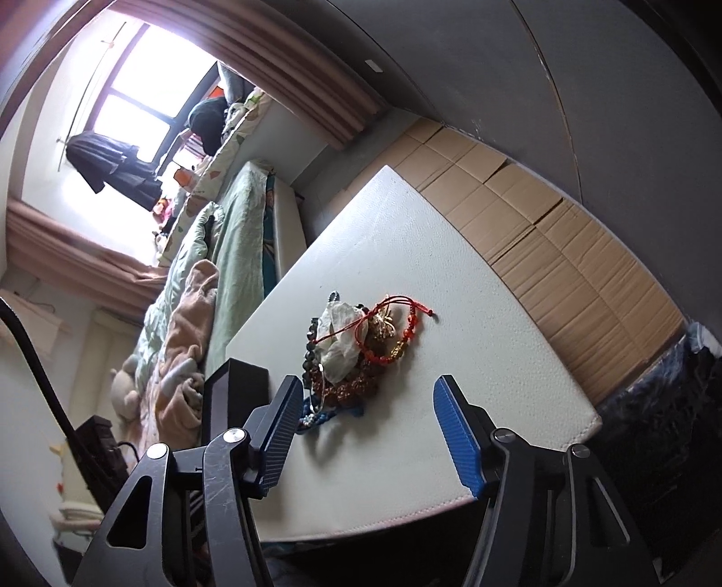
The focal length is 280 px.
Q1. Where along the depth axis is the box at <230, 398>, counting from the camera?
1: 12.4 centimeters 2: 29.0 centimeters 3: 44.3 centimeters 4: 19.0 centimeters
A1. 2: 29.0 centimeters

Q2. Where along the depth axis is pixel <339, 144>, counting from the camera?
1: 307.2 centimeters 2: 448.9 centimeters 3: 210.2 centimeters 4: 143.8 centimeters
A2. 4: 143.8 centimeters

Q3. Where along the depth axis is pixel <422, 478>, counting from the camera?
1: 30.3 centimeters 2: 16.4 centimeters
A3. 2: 16.4 centimeters

